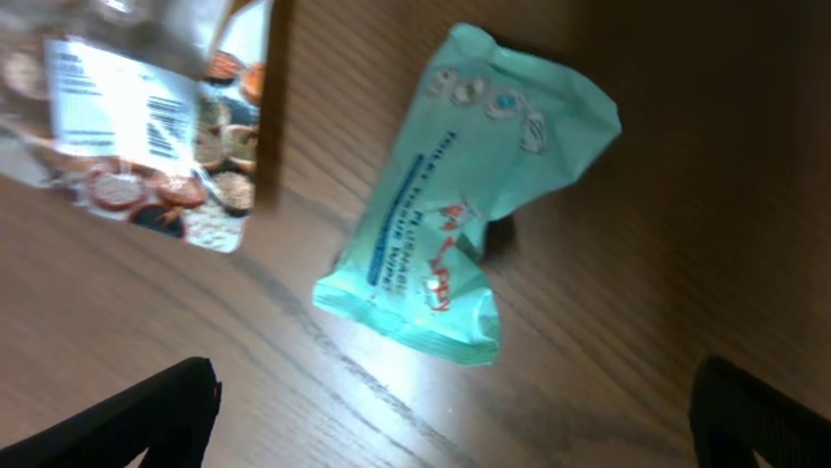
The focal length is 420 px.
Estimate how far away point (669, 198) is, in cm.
17.8
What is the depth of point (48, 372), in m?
0.230
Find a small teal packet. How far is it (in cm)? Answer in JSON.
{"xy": [512, 122], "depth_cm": 13.2}
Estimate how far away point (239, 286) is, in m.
0.208
